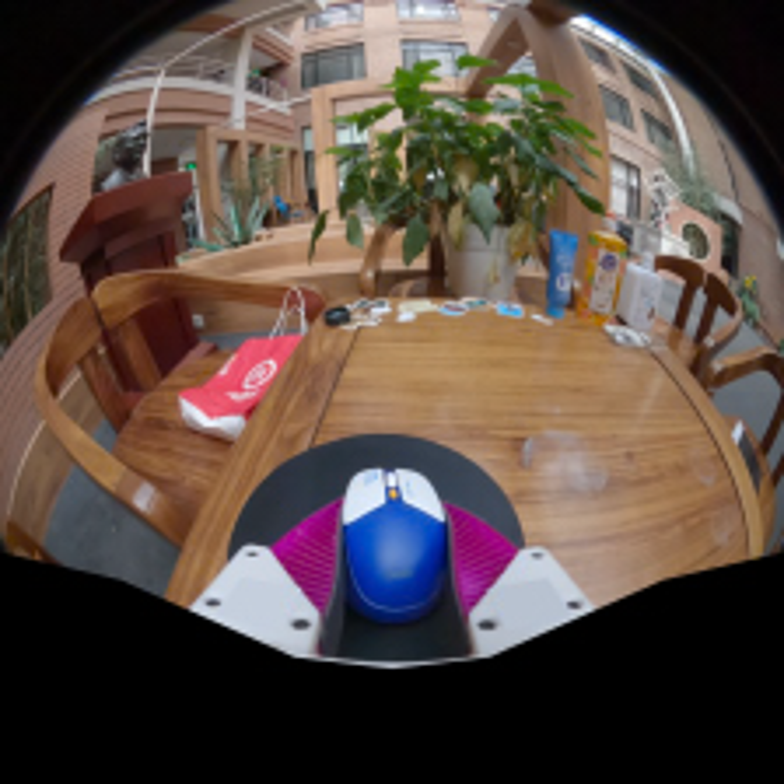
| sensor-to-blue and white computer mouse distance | 4.6 inches. |
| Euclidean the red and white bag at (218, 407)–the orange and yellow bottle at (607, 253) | 29.3 inches. |
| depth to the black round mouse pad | 9.4 inches. |
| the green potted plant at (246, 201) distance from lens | 176.7 inches. |
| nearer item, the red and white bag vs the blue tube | The blue tube. |
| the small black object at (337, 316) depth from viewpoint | 18.3 inches. |
